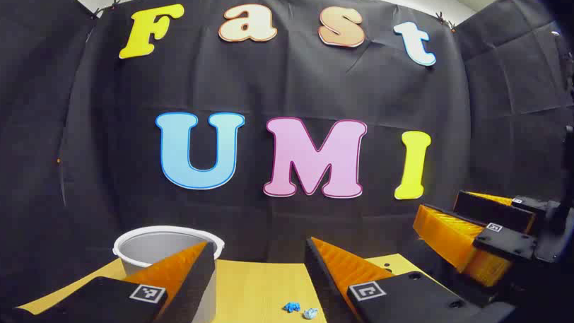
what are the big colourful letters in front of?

the letters are in front of a black cloth backdrop.

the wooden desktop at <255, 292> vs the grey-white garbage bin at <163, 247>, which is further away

The wooden desktop, by depth.

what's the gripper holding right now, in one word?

nothing

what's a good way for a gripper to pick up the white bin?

pinch its rim with one finger inside and one outside, then lift it slowly so it stays upright.

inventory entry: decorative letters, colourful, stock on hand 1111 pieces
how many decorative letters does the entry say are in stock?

the entry says there are 1111 pieces in stock.

